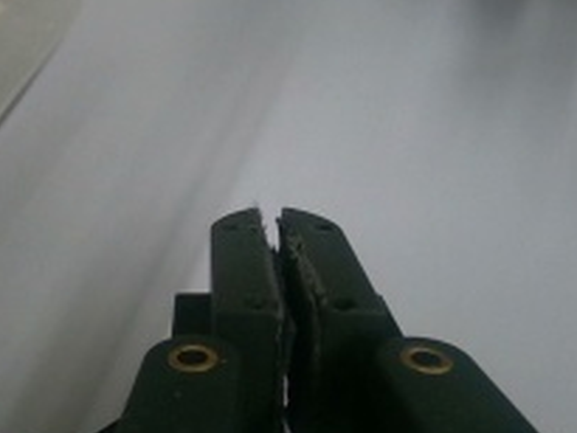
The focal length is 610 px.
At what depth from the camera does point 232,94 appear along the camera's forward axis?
0.184 metres

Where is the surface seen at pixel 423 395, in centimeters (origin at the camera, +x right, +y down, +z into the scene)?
(1.4, 1.8, 6.4)

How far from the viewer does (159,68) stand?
7.14 inches

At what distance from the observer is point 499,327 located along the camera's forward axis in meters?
0.170

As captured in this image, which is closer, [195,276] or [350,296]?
[350,296]

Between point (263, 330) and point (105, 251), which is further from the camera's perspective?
point (105, 251)

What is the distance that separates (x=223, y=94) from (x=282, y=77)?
0.069ft

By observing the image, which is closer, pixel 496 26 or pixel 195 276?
pixel 195 276

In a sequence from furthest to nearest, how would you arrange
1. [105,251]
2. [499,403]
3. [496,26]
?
1. [496,26]
2. [105,251]
3. [499,403]

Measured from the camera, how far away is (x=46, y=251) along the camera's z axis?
145 millimetres

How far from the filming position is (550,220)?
0.193 metres

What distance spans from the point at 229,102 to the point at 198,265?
0.055 m

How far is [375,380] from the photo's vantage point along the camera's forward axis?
0.228ft

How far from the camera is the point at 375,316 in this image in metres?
0.076

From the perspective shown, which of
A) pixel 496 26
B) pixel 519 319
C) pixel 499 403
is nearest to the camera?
pixel 499 403

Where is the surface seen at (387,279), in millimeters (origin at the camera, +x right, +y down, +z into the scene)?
(26, 17, 168)

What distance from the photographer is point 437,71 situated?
0.693 ft

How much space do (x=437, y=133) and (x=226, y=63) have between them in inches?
2.74

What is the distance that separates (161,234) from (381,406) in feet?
0.328

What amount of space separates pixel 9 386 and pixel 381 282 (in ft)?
0.316

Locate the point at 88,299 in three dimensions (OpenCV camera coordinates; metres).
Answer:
(-0.048, 0.020, 0.143)

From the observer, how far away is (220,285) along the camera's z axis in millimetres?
82

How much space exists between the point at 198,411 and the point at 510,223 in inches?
5.84
